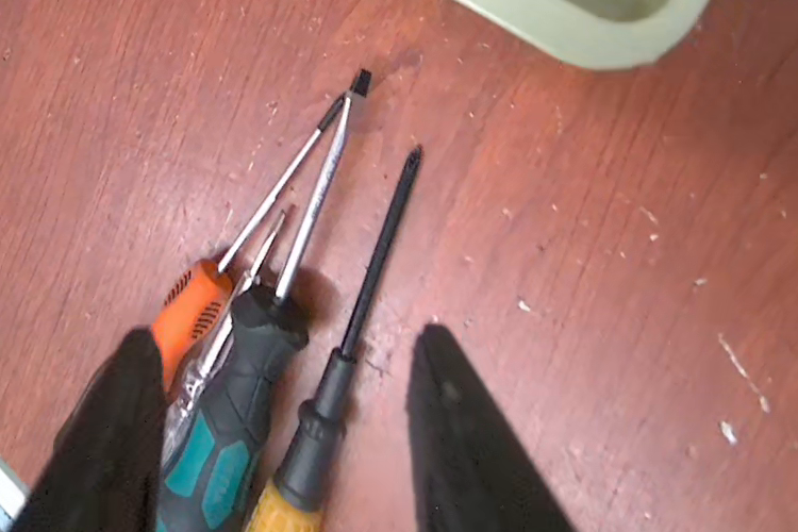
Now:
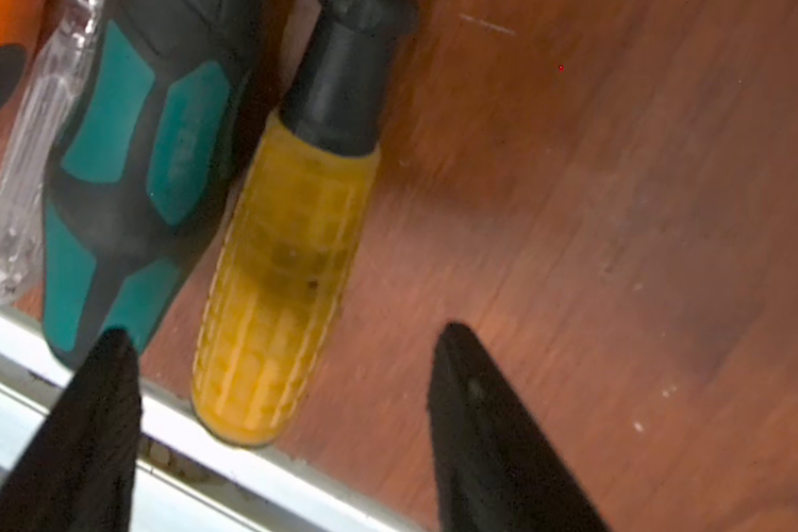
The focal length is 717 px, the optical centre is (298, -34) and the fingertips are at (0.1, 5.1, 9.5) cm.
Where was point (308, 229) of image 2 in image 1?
out of view
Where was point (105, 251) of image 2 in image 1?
out of view
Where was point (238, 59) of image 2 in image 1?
[254, 443]
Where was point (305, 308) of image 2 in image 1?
out of view
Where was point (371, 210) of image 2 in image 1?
out of view
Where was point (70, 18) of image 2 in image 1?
[180, 398]
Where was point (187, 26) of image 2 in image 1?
[233, 420]
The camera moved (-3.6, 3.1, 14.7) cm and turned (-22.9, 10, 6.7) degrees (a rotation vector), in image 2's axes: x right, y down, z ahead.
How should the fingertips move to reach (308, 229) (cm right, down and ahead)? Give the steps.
In image 1: out of view, so can't triangulate
Depth ~ 11.1 cm
Right of the camera ~ 0.1 cm
Down from the camera ~ 3.8 cm
Offset = (right, down, depth) - fingertips = (0.1, 3.8, 11.1) - (0.1, 5.1, 9.5) = (0.0, -1.3, 1.6) cm
If I closed now, would that point be between the fingertips? no
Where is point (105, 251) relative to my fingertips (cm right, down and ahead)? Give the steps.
In image 1: out of view, so can't triangulate
Depth ~ 11.1 cm
Right of the camera ~ -3.0 cm
Down from the camera ~ 4.1 cm
Offset = (right, down, depth) - fingertips = (-3.0, 4.1, 11.1) - (0.1, 5.1, 9.5) = (-3.1, -1.0, 1.6) cm
If I closed now, would that point be between the fingertips? no
